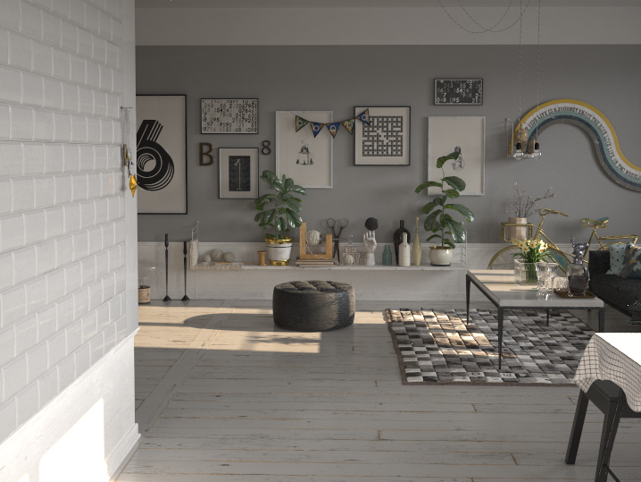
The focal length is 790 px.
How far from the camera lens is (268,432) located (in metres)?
4.37

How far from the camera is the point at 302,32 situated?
7977mm

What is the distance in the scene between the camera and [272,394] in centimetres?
504

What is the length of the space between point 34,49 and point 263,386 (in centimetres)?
302

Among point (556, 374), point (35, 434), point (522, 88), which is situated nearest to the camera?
point (35, 434)

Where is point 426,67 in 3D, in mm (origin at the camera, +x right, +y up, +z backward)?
(1080, 1768, -7977)

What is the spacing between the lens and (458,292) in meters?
8.23

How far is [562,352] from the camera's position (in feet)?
19.8

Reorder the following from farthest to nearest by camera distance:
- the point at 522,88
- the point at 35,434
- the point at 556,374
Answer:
the point at 522,88 → the point at 556,374 → the point at 35,434

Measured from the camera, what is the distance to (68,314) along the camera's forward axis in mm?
3134

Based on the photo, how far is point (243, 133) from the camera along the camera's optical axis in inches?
318

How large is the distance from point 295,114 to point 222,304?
2.07m

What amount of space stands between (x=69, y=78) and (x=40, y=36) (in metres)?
0.31

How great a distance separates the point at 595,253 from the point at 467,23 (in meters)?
2.60

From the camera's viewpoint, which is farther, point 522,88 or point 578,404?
point 522,88

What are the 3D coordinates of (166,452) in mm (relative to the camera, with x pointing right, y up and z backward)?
(-785, -1071, -4091)

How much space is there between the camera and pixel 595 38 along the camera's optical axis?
7.90m

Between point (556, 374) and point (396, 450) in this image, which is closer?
point (396, 450)

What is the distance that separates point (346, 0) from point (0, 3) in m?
5.49

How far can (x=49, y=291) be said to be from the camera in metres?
2.93

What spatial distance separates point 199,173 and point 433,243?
8.28 ft

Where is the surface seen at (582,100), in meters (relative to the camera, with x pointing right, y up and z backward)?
(2.66, 1.43, -7.97)
